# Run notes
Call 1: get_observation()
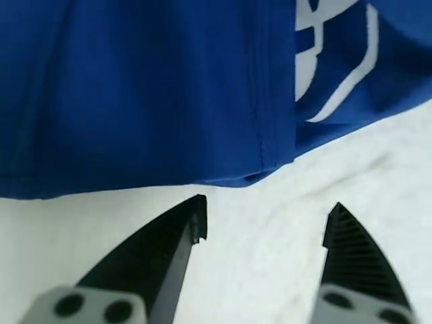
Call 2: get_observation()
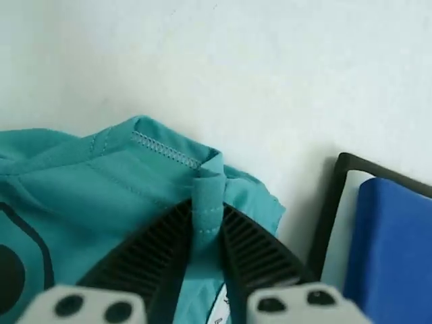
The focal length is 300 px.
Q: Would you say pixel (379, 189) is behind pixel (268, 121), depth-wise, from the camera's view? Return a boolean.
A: False
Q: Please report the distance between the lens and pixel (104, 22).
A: 0.182 meters.
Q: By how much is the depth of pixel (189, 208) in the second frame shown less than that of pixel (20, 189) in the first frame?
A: 0.028 meters.
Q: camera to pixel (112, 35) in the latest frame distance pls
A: 0.182 meters.
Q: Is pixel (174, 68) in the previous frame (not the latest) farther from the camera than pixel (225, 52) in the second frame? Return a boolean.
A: False
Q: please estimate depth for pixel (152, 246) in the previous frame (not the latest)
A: 0.099 meters.
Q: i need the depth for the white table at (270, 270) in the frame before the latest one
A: 0.178 meters.
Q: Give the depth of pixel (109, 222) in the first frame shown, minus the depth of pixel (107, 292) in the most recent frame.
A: 0.087 meters.
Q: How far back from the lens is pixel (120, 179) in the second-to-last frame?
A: 0.154 meters.
